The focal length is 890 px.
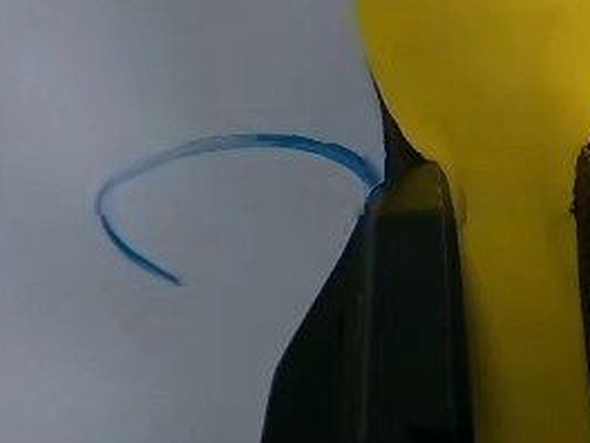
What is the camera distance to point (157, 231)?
0.139 meters

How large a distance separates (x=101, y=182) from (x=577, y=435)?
3.22 inches

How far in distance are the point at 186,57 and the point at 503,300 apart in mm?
66

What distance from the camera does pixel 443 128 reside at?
98 millimetres

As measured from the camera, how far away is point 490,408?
0.300 ft

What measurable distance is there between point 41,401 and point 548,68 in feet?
0.311

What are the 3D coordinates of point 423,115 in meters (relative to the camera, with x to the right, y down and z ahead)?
(0.015, -0.012, 0.099)

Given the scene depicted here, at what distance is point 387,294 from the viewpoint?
7.2 cm

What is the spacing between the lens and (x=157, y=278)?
140 mm

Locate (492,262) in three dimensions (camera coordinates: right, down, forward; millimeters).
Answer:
(21, 4, 94)

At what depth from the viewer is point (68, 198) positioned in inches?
5.58

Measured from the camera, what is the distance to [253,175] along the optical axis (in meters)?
0.134

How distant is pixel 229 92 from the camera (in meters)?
0.134

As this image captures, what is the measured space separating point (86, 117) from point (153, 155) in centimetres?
1.2

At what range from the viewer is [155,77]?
13.7cm

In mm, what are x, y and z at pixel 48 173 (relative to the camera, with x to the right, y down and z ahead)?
(-37, -8, 142)
